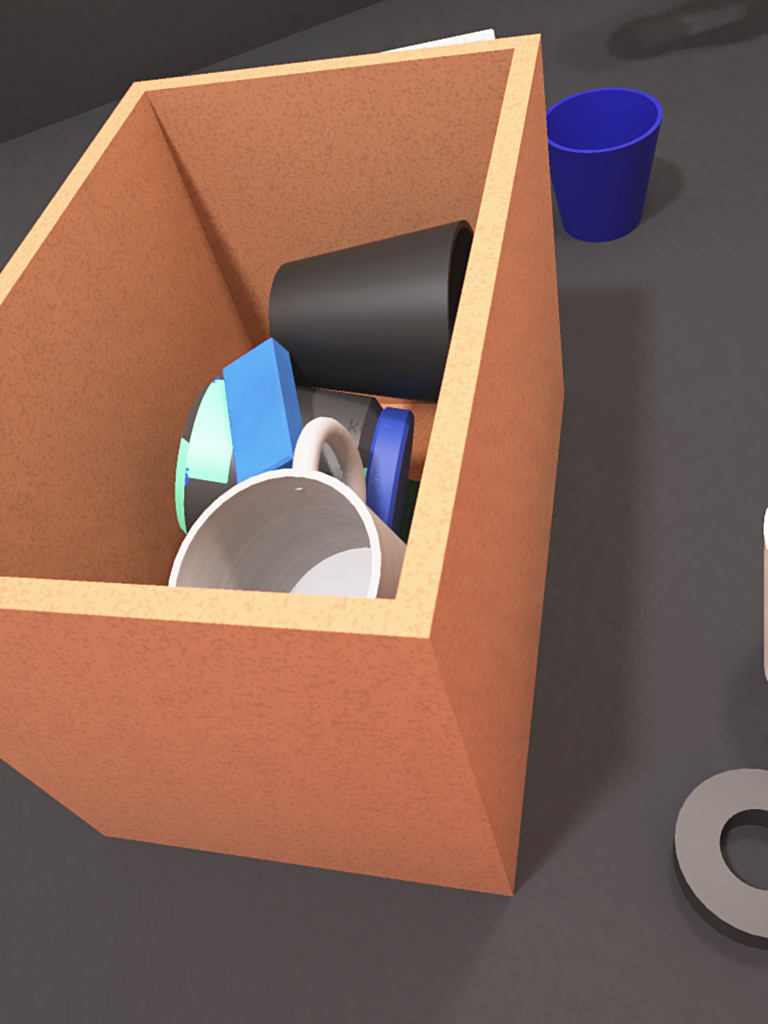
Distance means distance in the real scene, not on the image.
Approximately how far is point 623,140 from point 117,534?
1.505 ft

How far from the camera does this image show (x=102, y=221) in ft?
1.314

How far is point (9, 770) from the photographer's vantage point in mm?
468

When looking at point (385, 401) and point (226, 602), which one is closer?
point (226, 602)

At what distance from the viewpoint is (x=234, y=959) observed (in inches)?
15.19

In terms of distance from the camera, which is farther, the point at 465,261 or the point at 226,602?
the point at 465,261

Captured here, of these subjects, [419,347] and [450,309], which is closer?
[419,347]

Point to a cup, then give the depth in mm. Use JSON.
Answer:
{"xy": [602, 176], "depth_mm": 587}

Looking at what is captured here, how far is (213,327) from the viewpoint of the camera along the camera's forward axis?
50.7cm

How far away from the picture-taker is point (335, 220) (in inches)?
18.49

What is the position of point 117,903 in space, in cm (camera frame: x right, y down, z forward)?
(-12.4, 18.2, 41.2)

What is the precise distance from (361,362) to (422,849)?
20.6cm

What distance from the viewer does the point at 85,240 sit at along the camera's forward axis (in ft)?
1.276

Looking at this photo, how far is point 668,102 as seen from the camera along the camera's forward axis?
0.732 m

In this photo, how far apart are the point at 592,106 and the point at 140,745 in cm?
53.6

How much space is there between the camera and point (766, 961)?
34.5 centimetres

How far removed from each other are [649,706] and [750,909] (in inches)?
3.93

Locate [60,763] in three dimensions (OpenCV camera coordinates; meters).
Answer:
(-0.128, 0.100, 0.350)
